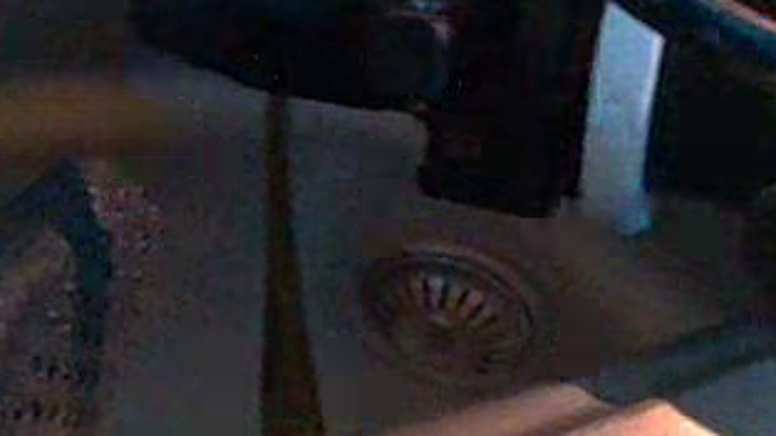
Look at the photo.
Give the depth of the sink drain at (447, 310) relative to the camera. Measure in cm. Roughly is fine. Estimated at 44 centimeters.
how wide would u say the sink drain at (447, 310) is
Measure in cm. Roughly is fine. Something like 7 centimeters.
